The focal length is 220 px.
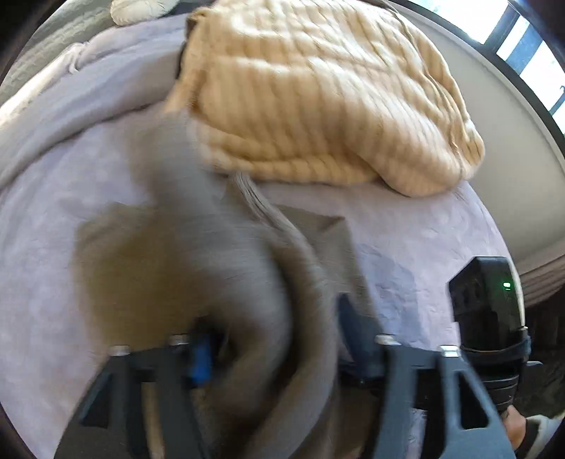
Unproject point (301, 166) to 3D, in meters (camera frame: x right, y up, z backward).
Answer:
(0.019, 0.083, -0.231)

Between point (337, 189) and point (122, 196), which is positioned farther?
point (337, 189)

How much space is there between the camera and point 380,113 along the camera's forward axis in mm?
184

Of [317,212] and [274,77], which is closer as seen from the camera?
[274,77]

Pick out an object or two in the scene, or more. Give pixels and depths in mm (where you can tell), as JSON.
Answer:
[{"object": "pale lavender bedspread", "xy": [423, 232], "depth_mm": 261}, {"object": "bunched grey garment", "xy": [247, 282]}, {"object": "cream ribbed knit blanket", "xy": [317, 99], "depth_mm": 174}]

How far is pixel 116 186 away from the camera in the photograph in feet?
0.633

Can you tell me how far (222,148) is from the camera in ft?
0.670

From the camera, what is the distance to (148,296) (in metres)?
0.142

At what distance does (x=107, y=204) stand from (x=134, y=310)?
12.7 cm

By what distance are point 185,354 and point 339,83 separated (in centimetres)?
23.6

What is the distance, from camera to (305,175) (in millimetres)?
239

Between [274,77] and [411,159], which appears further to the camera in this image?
[411,159]

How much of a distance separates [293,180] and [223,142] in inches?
3.49

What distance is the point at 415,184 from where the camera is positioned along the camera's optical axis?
260 mm

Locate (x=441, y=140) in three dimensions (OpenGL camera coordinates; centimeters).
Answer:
(21.9, 14.1, -22.4)

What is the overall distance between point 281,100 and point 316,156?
7.6cm

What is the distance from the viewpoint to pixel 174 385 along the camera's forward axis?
0.169 feet

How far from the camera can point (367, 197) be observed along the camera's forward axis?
0.854 feet
